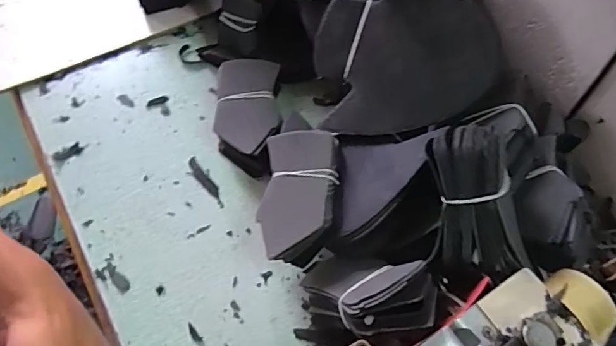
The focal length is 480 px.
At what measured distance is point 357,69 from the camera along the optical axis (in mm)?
539

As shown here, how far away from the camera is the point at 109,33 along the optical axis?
0.686 m

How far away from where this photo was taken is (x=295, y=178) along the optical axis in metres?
0.516

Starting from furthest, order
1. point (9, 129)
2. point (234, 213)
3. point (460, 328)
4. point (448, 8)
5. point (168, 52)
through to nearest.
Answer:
1. point (9, 129)
2. point (168, 52)
3. point (234, 213)
4. point (448, 8)
5. point (460, 328)

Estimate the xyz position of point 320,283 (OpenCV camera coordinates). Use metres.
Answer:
(0.013, 0.112, 0.487)

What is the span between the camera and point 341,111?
542 mm

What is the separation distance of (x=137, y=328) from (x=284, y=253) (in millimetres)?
176

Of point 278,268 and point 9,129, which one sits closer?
point 278,268

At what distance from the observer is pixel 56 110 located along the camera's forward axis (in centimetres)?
61.5

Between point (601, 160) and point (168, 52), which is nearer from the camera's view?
point (601, 160)

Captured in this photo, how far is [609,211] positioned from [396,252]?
263 mm

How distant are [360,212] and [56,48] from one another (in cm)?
49.4

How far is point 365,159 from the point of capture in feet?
1.721

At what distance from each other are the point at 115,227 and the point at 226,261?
0.441 ft

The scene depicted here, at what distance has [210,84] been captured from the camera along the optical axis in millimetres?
651

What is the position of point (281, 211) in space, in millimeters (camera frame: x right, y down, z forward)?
(-28, 39, 496)

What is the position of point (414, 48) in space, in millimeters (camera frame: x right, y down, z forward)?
(113, -132, 512)

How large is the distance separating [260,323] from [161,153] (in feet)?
0.796

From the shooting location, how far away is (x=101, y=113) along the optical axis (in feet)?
2.032

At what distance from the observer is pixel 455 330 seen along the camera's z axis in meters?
0.378

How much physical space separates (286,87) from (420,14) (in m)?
0.215

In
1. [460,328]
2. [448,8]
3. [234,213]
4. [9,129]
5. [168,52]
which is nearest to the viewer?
[460,328]
